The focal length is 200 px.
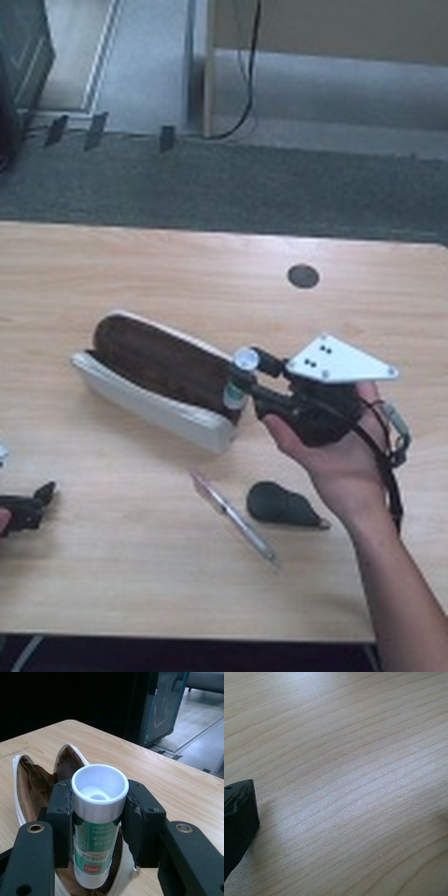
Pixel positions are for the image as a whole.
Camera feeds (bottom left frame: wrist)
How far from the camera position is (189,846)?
0.064 metres

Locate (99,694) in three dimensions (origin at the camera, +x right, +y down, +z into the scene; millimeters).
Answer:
(-85, -588, 1322)

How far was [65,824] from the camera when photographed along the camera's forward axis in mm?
71

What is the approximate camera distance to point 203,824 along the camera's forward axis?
333 millimetres

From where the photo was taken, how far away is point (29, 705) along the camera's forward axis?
3.012 ft

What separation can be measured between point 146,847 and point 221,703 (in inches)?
135.73

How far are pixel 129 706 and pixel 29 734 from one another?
912mm

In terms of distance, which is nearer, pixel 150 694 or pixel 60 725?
pixel 60 725

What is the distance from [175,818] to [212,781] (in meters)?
0.139

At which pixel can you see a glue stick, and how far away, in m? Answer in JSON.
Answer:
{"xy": [95, 816], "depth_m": 0.086}

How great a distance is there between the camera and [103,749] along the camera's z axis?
1.613 feet

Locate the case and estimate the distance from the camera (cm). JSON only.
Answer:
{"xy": [37, 779], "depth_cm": 31.7}

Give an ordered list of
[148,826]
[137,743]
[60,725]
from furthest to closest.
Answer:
[137,743]
[60,725]
[148,826]

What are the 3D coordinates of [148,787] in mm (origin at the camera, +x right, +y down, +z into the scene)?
(65, 6, 393)

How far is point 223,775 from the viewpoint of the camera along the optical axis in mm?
1583

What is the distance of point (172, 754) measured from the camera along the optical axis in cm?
180.2

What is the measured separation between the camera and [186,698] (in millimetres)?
3087

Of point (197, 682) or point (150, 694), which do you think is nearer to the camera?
point (150, 694)

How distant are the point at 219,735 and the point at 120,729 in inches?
48.79
